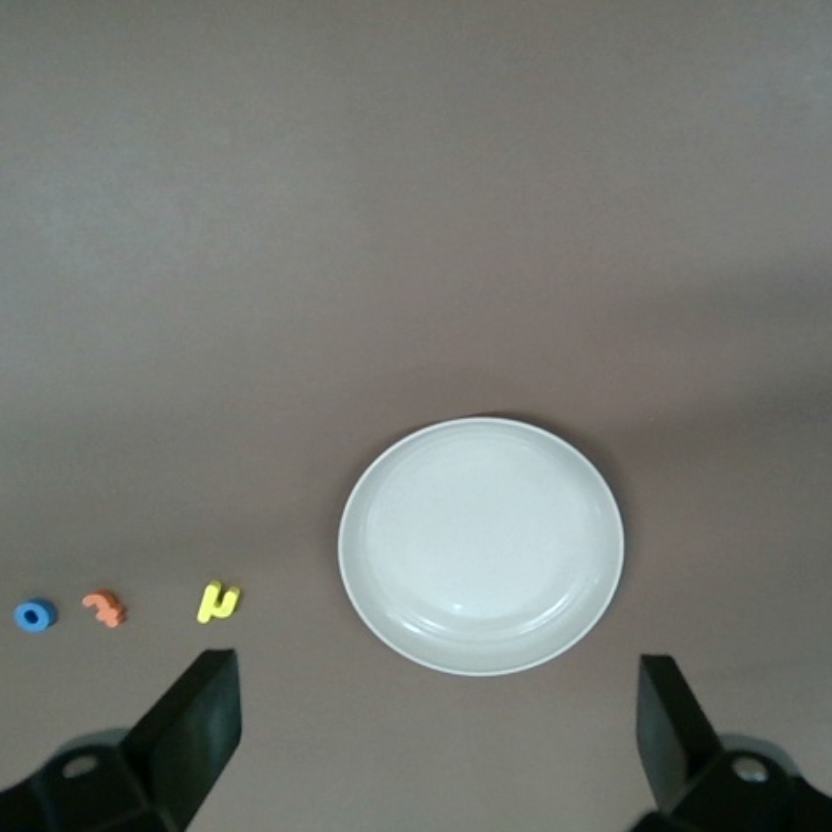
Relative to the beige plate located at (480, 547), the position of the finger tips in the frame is lower.
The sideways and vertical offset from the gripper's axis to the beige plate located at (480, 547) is 0.7 centimeters to the right and 6.8 centimeters down.
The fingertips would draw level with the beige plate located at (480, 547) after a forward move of 32.4 centimeters.
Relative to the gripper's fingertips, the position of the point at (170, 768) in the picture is lower.
